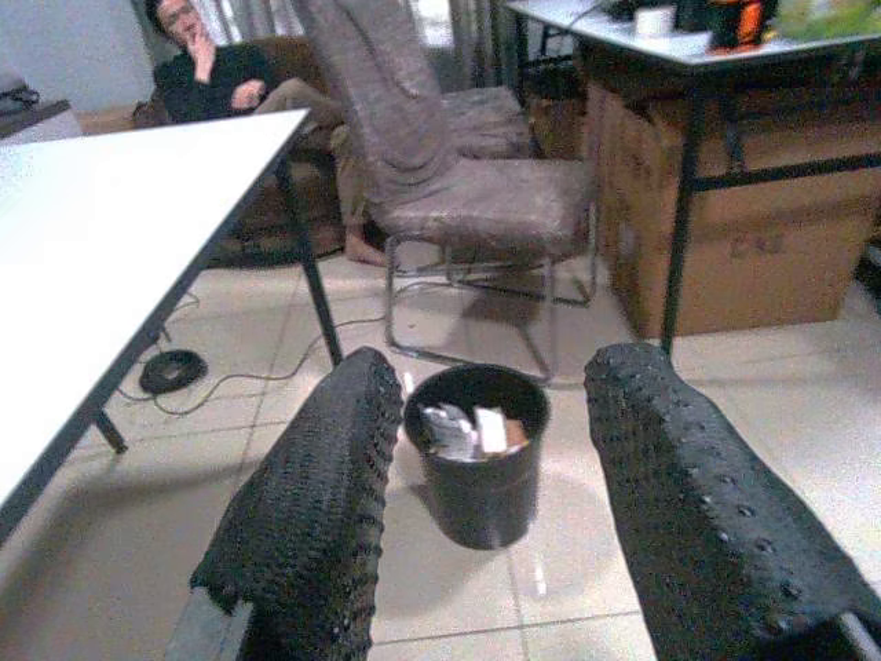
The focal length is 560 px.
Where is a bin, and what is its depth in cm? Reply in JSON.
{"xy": [482, 501], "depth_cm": 89.0}
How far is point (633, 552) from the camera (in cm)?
7.9
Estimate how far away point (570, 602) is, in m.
0.895
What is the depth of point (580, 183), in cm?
122.4
